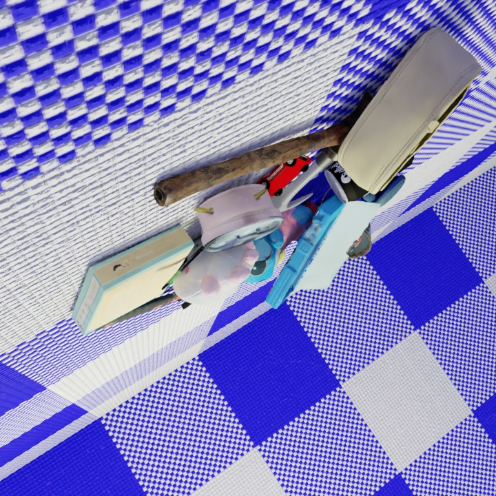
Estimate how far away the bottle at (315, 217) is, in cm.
129.2
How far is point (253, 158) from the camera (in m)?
0.772
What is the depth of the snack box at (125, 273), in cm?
91.0
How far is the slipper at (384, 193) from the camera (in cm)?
152.4
